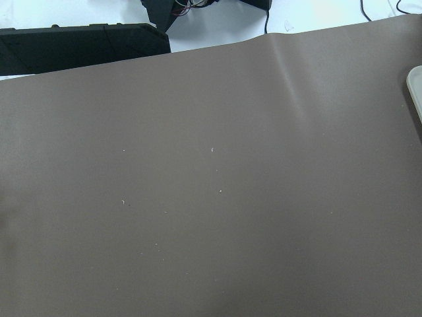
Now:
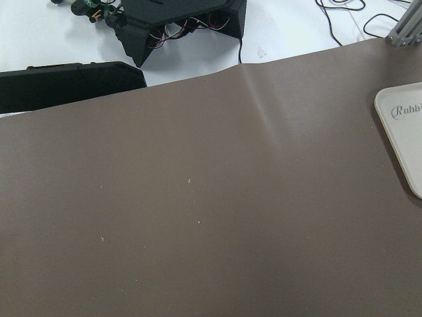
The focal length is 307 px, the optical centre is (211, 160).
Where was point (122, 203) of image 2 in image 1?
[144, 168]
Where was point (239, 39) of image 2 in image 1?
[266, 11]
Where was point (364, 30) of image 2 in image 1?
[397, 7]
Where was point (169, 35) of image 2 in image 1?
[193, 3]
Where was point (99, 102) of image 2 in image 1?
[123, 66]
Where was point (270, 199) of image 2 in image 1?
[294, 172]
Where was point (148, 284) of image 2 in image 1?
[168, 248]
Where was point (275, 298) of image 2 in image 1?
[294, 269]
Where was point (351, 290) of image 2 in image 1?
[372, 266]
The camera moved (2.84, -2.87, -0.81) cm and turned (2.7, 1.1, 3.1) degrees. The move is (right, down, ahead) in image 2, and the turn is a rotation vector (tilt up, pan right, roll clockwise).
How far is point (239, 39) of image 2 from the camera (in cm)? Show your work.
Match in image 1: (266, 11)
Lens distortion: small
Corrected for the turn = (266, 11) rotated by (-2.7, -1.1, -3.1) degrees = (251, 26)
Disparity in y = 26 - 39 = -13 px
Pixels from centre = 26 - 160 = -134 px
Depth = (focal length × move down - pixels from centre × move ahead) / disparity = (307 × (-2.87) - (-134) × (-0.81)) / (-13) = (-881.09 - 108.54) / (-13) = -989.63 / (-13) = 76.1 cm
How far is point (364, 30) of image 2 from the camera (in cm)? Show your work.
Match in image 1: (397, 7)
Lens distortion: small
Corrected for the turn = (397, 7) rotated by (-2.7, -1.1, -3.1) degrees = (377, 17)
Disparity in x = 377 - 364 = 13 px
Pixels from centre = 377 - 211 = 166 px
Depth = (focal length × move right - pixels from centre × move ahead) / disparity = (307 × 2.84 - 166 × (-0.81)) / 13 = (871.88 - (-134.46)) / 13 = 1006.34 / 13 = 77.4 cm
